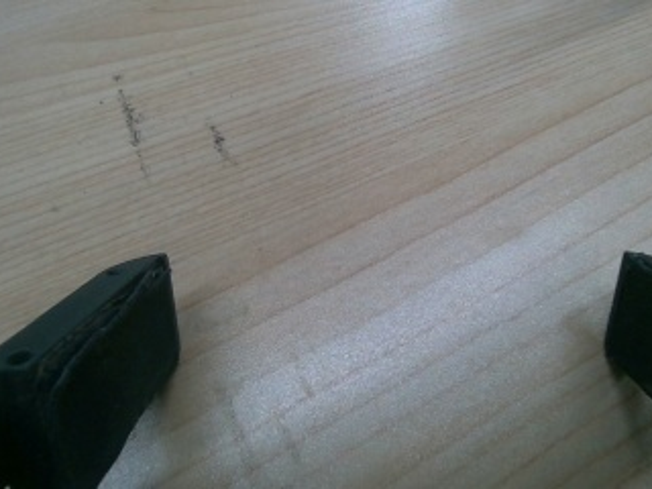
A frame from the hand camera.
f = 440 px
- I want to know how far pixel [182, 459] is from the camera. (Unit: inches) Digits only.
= 3.7
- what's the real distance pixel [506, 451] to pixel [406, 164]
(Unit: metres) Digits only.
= 0.074
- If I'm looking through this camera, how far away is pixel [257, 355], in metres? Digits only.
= 0.101
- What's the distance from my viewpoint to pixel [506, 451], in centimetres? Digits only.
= 9.0
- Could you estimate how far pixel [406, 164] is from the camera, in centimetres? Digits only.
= 12.2
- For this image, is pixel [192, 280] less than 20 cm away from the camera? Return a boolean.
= true
